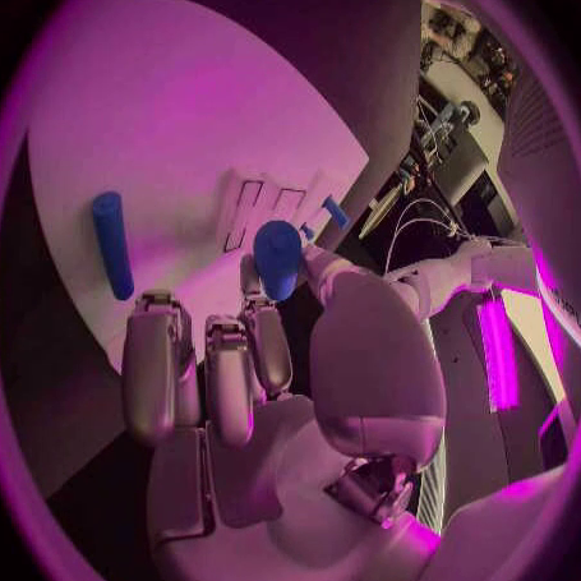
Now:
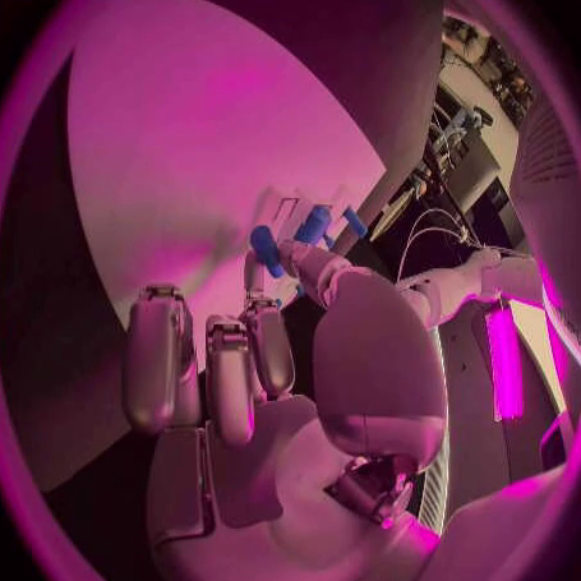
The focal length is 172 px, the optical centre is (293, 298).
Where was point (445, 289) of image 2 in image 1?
[434, 280]
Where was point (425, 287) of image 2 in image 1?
[414, 279]
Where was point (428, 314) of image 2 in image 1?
[417, 307]
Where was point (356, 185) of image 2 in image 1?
[337, 174]
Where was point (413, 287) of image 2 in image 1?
[401, 280]
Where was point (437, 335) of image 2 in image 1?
[429, 329]
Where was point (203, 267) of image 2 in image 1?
[174, 259]
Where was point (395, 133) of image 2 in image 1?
[376, 121]
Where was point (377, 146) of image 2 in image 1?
[356, 133]
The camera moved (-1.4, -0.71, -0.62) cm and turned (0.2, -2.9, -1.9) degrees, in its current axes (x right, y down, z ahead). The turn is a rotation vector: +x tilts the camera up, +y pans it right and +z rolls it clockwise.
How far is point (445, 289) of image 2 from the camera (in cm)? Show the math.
Same point in image 1: (434, 280)
Lens distortion: too large to triangulate
Depth by eye ≈ 30.1 cm
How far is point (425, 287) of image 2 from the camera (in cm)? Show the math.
Same point in image 1: (414, 279)
Lens distortion: too large to triangulate
Depth by eye ≈ 31.3 cm
